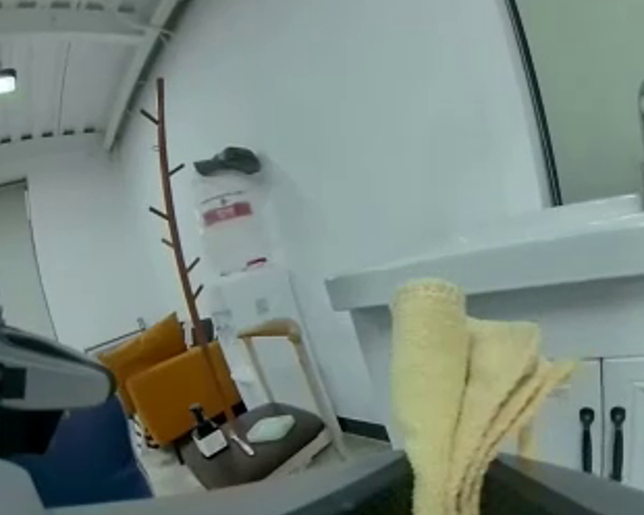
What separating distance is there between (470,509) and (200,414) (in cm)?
93.8

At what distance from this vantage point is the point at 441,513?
2.76 inches

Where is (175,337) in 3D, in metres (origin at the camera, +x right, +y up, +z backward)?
(-0.902, -0.450, -1.956)

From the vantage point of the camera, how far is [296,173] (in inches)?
52.60

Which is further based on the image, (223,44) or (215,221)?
(223,44)

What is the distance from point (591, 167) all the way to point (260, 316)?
4.292ft

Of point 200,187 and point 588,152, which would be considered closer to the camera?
point 588,152

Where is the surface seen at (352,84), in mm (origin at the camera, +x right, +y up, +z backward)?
(68, 590, -1048)

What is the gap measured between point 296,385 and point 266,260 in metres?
0.571

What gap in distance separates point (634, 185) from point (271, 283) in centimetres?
137.1

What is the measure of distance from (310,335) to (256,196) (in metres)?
0.667

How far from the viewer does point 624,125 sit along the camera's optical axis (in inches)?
20.83

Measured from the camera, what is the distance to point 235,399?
1946 millimetres

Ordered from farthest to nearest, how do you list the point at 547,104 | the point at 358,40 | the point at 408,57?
the point at 358,40 → the point at 408,57 → the point at 547,104

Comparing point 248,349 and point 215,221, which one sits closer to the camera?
point 248,349

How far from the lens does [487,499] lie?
2.67 inches

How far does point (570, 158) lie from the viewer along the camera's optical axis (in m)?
0.651

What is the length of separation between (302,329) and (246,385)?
352 mm

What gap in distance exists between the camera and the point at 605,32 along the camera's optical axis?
1.712 feet

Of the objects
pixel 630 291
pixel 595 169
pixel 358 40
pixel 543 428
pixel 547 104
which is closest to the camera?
pixel 630 291

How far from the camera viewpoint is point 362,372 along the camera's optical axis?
126.5cm

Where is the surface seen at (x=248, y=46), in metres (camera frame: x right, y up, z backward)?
(-0.420, 1.007, -1.503)

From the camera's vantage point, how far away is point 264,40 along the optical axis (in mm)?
1399
